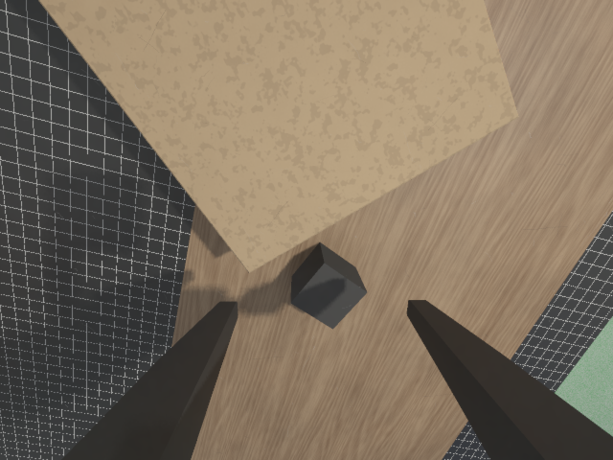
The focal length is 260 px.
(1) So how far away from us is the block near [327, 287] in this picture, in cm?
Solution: approximately 16.1cm
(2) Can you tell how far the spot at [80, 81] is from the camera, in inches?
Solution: approximately 6.0in
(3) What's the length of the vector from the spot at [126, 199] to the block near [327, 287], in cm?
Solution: approximately 14.5cm
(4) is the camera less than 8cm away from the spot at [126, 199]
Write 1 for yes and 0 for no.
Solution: 0
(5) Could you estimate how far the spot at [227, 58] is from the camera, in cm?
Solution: approximately 10.1cm
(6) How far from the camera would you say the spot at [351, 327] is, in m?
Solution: approximately 0.213m
